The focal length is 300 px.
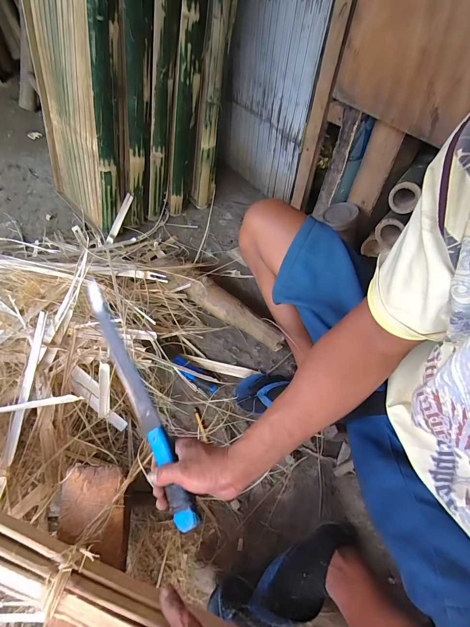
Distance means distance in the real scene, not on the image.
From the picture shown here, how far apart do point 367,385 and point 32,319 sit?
73.4 centimetres

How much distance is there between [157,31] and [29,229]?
77.7 centimetres

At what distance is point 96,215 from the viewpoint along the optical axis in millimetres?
1033

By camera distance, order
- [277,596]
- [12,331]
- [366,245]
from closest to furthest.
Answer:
[277,596], [12,331], [366,245]

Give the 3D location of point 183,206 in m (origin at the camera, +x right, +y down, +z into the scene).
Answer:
(-0.195, -0.405, 1.146)

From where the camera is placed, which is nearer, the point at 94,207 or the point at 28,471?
the point at 28,471

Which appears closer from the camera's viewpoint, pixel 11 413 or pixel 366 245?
pixel 11 413

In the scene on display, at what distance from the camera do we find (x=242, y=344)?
80.5 cm

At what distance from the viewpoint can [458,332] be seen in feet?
0.845

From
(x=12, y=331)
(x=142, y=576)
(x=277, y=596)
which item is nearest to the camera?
(x=277, y=596)

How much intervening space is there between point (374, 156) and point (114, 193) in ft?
2.551

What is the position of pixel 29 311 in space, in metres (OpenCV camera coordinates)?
(-0.491, -0.004, 0.724)

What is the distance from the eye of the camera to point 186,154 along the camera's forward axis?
101.6cm

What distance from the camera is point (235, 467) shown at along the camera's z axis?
362 mm

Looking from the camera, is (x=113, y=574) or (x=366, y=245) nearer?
(x=113, y=574)

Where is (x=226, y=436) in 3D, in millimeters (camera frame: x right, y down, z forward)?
(-19, 266, 654)

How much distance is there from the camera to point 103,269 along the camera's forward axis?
2.629 ft

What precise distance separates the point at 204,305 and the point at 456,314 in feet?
2.160

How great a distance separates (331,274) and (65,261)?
748 mm

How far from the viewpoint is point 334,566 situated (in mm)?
446

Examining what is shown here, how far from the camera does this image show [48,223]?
114.2 centimetres

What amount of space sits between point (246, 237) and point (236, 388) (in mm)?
358

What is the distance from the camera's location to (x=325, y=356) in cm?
36.0
